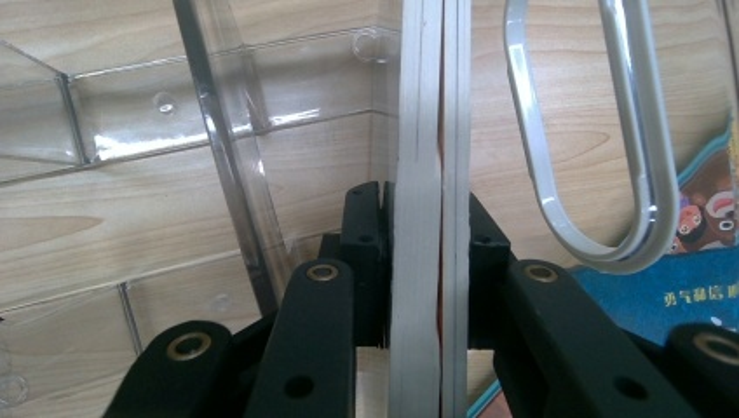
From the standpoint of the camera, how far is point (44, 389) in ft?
0.578

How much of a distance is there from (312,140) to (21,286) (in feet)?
0.494

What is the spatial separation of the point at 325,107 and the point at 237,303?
10.9 cm

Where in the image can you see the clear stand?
(227, 131)

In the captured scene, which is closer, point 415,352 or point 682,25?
point 415,352

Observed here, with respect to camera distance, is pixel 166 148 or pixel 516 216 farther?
pixel 516 216

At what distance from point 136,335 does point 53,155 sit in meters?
0.092

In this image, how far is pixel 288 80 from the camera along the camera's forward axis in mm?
190

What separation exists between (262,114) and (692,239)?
245mm

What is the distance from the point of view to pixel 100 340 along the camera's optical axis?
0.179 meters

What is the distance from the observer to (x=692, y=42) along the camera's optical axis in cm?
23.0

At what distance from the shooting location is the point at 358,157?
19.7 centimetres

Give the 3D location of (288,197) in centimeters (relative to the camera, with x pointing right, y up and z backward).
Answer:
(-4.1, 0.6, -19.2)

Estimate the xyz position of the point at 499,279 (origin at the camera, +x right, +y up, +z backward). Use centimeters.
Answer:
(2.8, -1.5, -8.2)

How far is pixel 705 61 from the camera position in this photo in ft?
0.762

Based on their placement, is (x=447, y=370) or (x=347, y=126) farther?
(x=347, y=126)

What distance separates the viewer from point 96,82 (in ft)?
0.573

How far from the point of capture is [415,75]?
0.245 ft
